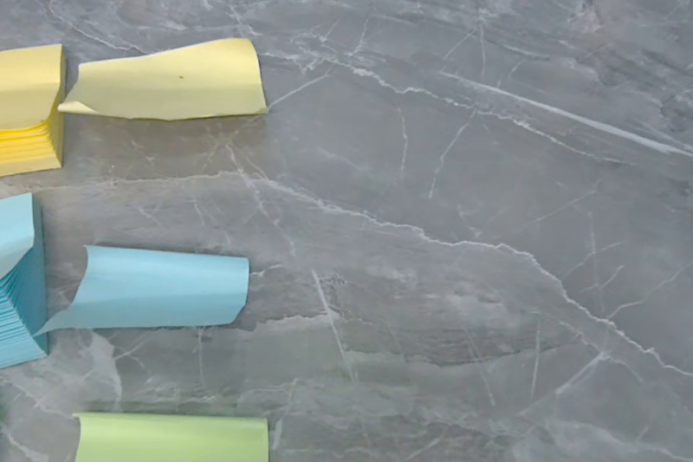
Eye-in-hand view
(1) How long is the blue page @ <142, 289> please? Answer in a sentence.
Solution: It measures roughly 77 millimetres.
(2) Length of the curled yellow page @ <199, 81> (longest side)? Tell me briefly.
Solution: Somewhere around 103 millimetres.
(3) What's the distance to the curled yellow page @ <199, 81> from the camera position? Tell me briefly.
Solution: About 323 millimetres from the camera.
